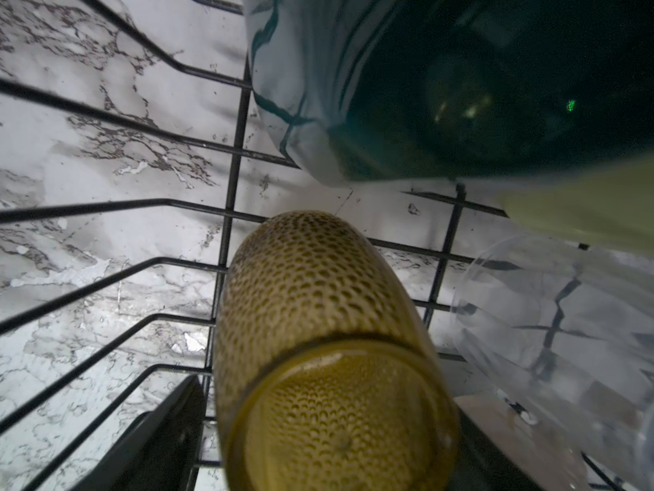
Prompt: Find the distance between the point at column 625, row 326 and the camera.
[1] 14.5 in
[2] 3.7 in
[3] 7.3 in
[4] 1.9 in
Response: 2

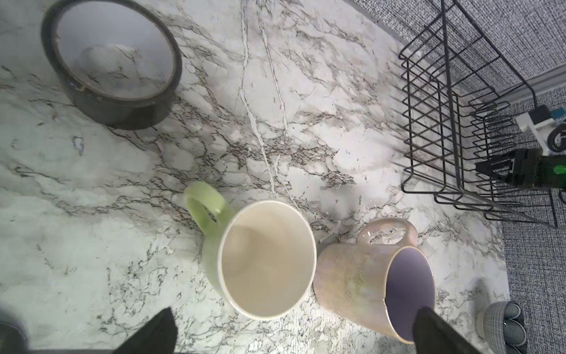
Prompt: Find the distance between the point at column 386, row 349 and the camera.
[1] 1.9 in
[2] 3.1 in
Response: 2

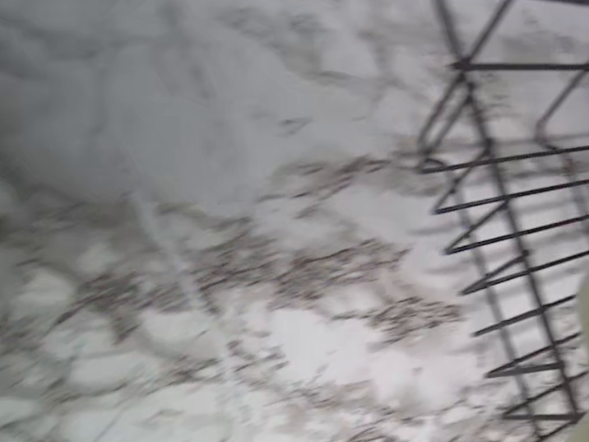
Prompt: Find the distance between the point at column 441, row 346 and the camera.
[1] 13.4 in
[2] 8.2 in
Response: 1

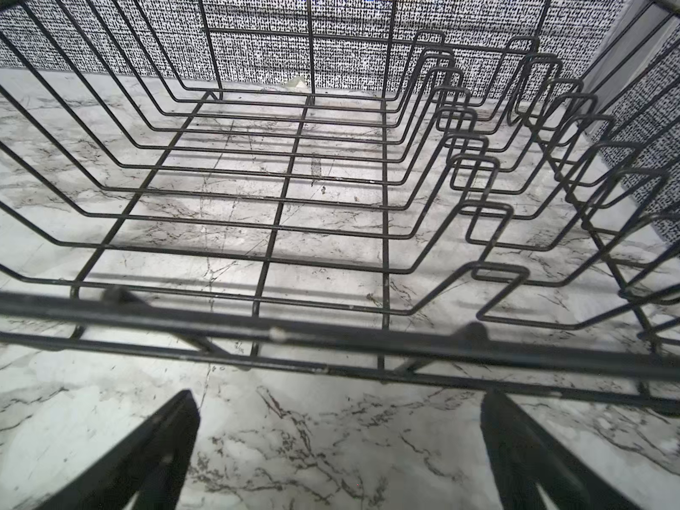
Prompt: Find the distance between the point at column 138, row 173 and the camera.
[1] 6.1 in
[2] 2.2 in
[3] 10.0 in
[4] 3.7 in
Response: 3

